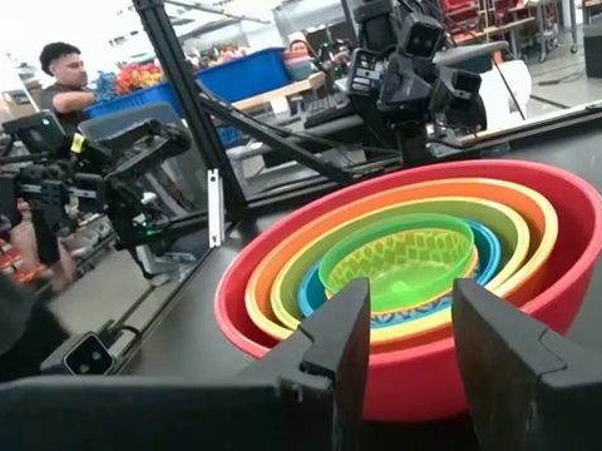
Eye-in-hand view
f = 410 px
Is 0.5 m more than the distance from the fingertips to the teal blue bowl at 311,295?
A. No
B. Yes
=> B
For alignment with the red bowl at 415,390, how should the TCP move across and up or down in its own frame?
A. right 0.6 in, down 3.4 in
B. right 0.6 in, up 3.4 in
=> A
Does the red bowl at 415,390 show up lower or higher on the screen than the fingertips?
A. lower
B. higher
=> A
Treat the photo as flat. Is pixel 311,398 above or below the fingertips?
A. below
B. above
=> A
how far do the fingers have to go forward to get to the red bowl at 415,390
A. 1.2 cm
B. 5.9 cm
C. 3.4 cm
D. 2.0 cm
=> B
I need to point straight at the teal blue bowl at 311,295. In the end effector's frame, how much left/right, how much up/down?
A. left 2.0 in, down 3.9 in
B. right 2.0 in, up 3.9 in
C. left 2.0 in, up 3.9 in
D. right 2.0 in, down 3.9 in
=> A
